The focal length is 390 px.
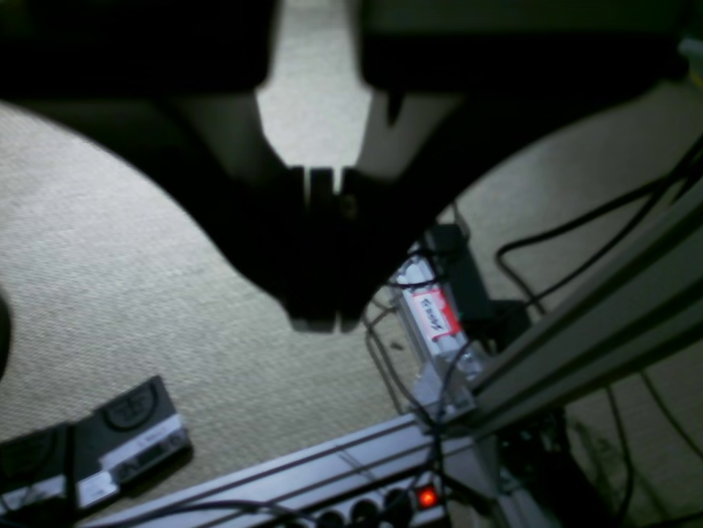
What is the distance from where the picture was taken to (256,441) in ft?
1.748

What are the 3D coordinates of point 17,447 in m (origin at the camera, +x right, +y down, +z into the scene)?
(-0.398, 0.219, 0.435)

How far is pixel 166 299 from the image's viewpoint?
0.619m

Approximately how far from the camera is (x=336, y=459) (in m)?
0.494

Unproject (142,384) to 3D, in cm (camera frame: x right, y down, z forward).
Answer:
(-28.5, 16.5, 51.4)

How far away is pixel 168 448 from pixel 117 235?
38.7cm

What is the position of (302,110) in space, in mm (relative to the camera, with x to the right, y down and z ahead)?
(-106, -330, 837)

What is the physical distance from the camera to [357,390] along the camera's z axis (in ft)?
1.937

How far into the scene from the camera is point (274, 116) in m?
0.815

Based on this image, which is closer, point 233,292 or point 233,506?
point 233,506

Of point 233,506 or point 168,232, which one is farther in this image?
point 168,232

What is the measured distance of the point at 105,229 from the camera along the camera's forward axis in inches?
26.37

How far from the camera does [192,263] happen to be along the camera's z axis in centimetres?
66.2

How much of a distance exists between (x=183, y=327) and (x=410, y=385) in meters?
0.364

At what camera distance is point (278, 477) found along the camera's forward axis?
1.574 ft

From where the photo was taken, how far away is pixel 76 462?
45.7 cm

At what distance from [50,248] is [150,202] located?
18.1 cm

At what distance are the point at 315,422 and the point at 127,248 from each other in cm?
43.7

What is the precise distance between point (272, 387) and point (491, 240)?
0.472 meters

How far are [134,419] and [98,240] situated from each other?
1.104 feet
